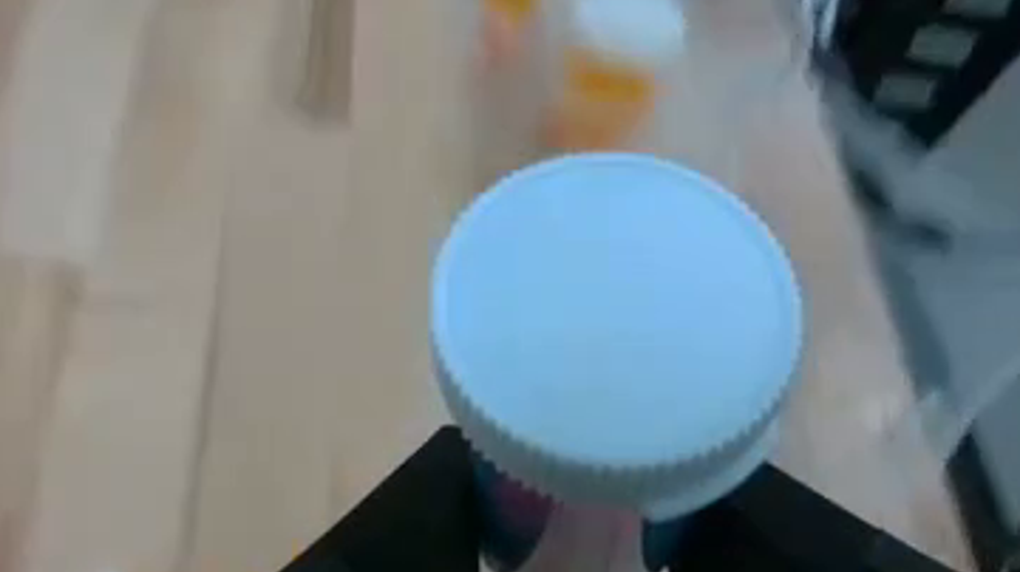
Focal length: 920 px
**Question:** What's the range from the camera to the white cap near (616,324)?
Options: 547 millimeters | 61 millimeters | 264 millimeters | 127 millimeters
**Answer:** 61 millimeters

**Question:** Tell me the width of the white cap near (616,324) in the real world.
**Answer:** 25 millimeters

